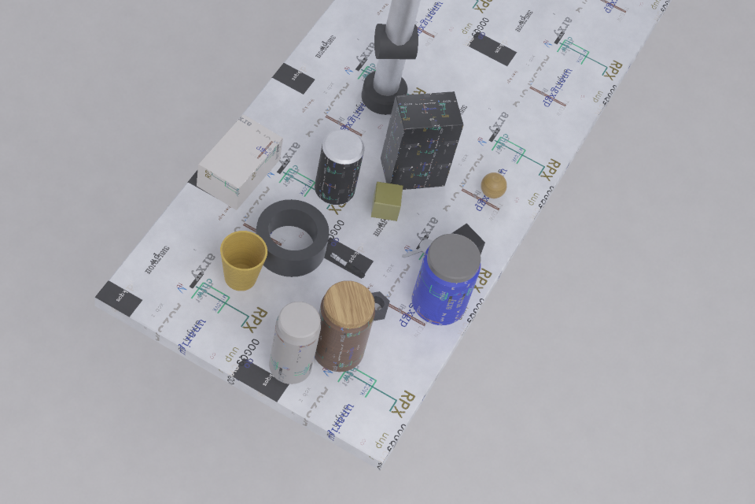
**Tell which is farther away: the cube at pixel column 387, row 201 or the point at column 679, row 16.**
the point at column 679, row 16

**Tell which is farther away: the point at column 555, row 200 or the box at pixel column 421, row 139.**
the point at column 555, row 200

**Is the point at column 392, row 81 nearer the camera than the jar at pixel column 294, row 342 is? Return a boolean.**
false

